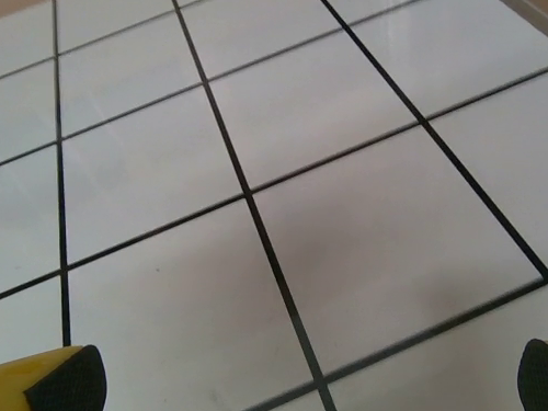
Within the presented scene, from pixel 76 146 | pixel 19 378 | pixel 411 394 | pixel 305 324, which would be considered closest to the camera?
pixel 19 378

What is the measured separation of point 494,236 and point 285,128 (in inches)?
4.86

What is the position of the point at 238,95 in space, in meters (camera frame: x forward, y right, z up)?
(0.271, -0.022, 0.068)

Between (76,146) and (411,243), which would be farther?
(76,146)

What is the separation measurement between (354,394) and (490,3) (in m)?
0.252

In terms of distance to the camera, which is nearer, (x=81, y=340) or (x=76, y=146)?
(x=81, y=340)

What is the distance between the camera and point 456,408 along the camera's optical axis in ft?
0.486

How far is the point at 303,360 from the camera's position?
0.171 m

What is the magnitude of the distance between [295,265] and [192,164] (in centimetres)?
9.0

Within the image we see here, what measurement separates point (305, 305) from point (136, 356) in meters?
0.076

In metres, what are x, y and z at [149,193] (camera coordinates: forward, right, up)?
(0.240, -0.067, 0.007)

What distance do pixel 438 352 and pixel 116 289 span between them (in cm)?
14.7

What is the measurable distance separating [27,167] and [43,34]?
0.154 m

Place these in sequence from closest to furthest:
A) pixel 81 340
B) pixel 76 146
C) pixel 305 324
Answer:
pixel 305 324, pixel 81 340, pixel 76 146

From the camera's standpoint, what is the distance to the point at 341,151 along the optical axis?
8.93 inches

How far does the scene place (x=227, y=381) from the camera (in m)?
0.173

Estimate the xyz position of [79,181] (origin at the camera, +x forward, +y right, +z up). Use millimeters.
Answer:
(259, -113, 14)

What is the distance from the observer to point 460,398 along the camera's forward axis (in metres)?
0.150

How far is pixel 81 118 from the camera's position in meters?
0.292

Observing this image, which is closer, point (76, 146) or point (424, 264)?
point (424, 264)

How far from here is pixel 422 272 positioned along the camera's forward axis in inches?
7.06

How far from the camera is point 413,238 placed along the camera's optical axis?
0.189 metres

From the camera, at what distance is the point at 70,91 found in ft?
1.026
